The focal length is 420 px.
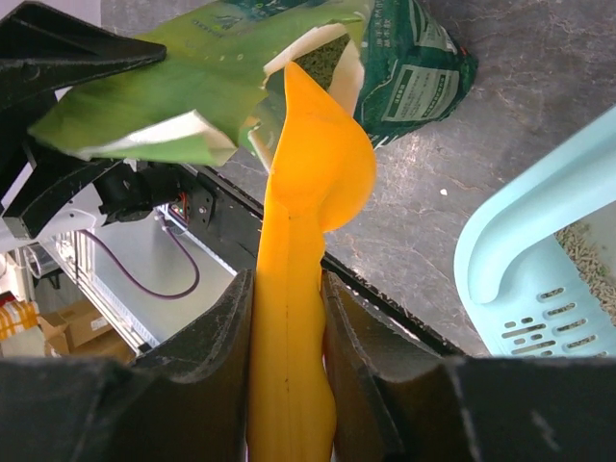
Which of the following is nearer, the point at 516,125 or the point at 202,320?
the point at 202,320

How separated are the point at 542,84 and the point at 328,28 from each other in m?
0.220

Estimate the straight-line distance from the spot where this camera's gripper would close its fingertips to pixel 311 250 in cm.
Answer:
1.6

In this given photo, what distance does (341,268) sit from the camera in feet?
1.771

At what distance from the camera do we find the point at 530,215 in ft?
0.904

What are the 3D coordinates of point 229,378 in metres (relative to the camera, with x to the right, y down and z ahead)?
(-0.015, 0.028, 0.077)

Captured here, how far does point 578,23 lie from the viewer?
320mm

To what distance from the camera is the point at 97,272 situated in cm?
101.7

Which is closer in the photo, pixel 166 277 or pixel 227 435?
pixel 227 435

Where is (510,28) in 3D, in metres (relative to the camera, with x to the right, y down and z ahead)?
(0.167, -0.168, 0.346)

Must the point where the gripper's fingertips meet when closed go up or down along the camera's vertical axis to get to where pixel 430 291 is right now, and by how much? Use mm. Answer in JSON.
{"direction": "down", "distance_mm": 50}

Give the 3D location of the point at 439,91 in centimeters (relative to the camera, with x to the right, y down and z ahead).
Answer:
(10.7, -11.4, 34.2)

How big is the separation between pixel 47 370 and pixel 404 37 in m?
0.312

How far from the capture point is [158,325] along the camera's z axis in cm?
90.4

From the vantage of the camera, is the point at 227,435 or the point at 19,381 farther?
the point at 227,435

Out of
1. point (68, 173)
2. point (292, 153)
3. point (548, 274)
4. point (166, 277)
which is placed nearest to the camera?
point (292, 153)

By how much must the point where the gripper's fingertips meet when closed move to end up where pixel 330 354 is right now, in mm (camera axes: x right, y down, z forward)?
(12, 12, -48)

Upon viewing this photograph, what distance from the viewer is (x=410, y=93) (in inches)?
12.88

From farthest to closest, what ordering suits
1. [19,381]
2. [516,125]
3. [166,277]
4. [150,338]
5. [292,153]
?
[150,338]
[166,277]
[516,125]
[292,153]
[19,381]

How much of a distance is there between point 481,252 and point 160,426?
11.82 inches

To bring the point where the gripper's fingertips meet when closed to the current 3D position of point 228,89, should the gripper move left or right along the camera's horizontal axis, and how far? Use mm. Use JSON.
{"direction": "left", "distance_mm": 37}

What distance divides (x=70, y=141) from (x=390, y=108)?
22.6cm

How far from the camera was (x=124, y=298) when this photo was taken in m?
0.967

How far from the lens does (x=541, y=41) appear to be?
33.7 centimetres

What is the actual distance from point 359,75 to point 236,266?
0.469 meters

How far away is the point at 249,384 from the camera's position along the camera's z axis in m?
0.105
